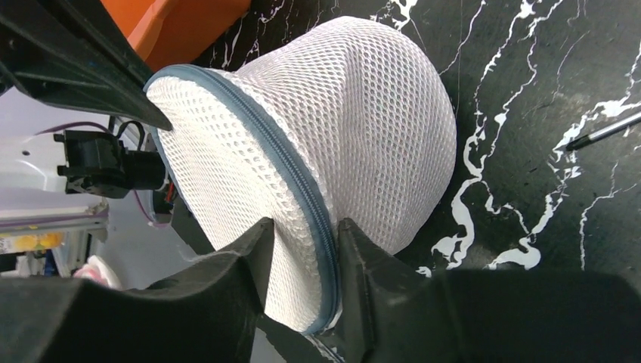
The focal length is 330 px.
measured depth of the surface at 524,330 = 30 millimetres
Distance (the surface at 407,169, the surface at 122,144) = 462 millimetres
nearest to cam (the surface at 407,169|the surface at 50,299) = the surface at 50,299
